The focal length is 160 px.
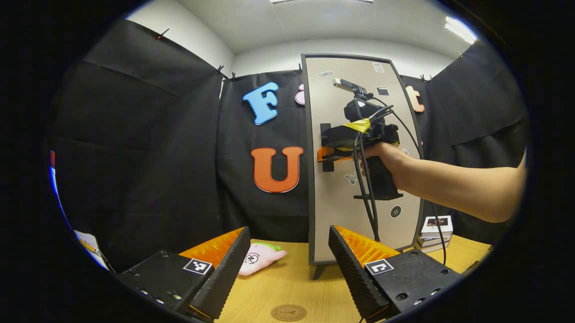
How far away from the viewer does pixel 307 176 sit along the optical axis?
0.847 meters

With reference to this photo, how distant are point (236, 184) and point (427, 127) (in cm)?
137.6

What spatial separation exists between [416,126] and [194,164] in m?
1.028

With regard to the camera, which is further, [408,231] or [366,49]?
[366,49]

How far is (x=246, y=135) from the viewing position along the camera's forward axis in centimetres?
95.4

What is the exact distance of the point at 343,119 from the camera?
1.433 feet

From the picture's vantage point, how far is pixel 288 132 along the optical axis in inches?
36.27

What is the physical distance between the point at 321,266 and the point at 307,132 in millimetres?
539

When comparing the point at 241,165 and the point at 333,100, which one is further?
the point at 241,165

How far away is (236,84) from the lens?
1.029 metres

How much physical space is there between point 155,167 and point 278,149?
68.9 cm

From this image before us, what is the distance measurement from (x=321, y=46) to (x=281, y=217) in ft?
6.142

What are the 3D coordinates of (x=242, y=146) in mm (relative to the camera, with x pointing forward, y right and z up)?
(940, -270, 104)

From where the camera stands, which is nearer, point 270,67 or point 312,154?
point 312,154

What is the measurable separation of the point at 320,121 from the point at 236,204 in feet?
2.489

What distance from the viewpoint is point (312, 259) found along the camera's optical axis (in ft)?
1.345

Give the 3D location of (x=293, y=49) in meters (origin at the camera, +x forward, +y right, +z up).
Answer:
(1.378, 0.047, 1.414)

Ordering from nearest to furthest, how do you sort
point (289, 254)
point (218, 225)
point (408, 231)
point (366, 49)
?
1. point (408, 231)
2. point (289, 254)
3. point (218, 225)
4. point (366, 49)

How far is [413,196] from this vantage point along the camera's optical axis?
0.379 m

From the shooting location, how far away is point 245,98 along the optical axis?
1.000 metres

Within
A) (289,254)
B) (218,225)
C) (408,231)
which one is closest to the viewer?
(408,231)

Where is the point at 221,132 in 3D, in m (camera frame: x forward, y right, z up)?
(0.956, -0.424, 0.207)

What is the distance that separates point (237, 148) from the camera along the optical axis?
3.081 ft
